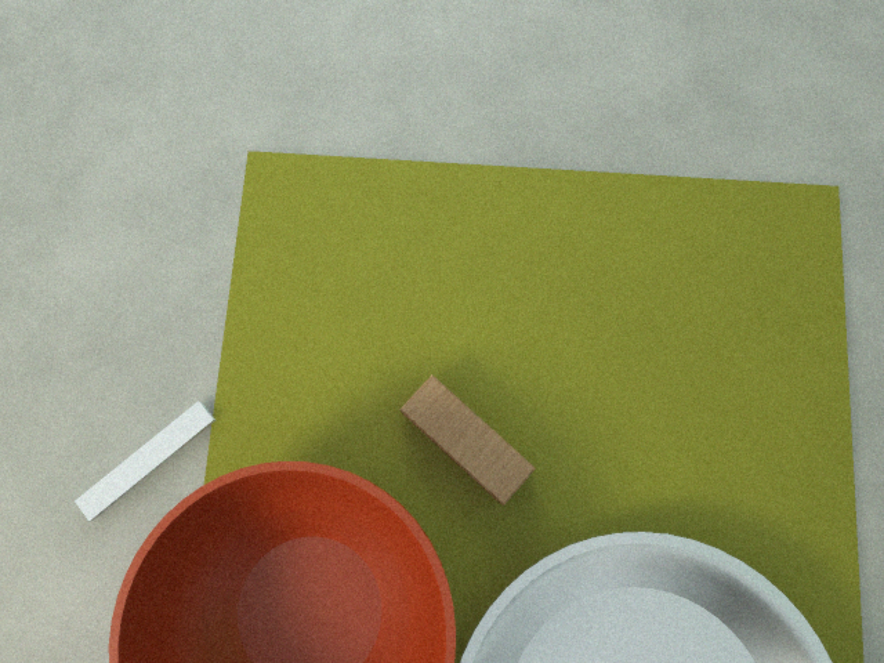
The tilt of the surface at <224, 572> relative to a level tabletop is 38°.
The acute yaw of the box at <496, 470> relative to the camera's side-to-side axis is 42°.
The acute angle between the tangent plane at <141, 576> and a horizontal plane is 86°.
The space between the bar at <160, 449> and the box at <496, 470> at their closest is 9 cm.
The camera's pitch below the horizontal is 78°.
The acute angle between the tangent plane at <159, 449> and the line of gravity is 90°.
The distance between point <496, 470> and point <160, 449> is 16 cm.
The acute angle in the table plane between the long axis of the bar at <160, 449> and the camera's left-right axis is 41°.
